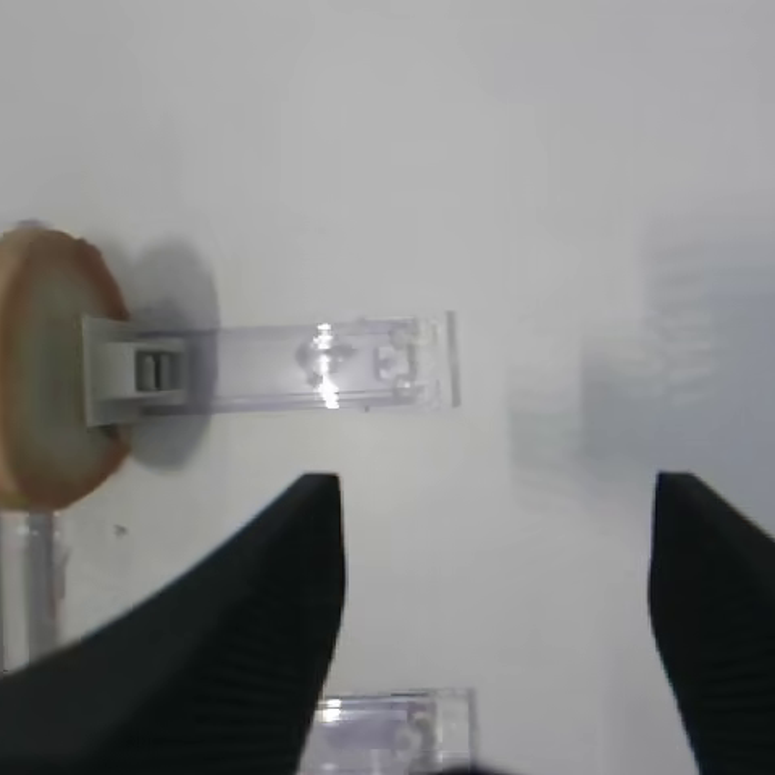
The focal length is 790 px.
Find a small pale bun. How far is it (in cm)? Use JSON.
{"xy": [44, 278], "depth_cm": 24.5}
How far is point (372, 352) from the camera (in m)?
0.31
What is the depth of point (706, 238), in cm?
30.7
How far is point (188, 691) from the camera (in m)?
0.06
